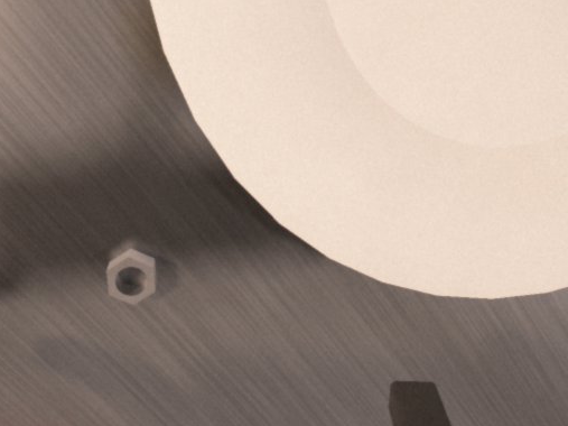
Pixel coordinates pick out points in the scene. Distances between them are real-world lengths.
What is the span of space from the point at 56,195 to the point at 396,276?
0.098 meters

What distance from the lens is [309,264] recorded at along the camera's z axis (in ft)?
0.550

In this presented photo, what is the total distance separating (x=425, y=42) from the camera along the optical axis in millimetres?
148

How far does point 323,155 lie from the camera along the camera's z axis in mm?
146

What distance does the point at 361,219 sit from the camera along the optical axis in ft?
0.498

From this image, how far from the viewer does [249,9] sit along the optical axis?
0.430ft

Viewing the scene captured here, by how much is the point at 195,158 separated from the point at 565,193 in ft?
0.362

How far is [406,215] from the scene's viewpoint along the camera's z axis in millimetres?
155

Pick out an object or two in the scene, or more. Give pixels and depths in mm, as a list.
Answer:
- plate [427,77]: 152 mm
- nut [130,290]: 156 mm

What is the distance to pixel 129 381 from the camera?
169 millimetres

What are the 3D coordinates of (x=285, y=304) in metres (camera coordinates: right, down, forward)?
(0.000, 0.029, 0.170)

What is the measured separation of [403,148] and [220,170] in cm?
5.3

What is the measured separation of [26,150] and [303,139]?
74mm

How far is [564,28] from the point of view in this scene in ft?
0.506

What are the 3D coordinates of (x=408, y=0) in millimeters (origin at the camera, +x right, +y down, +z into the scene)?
(33, -57, 144)
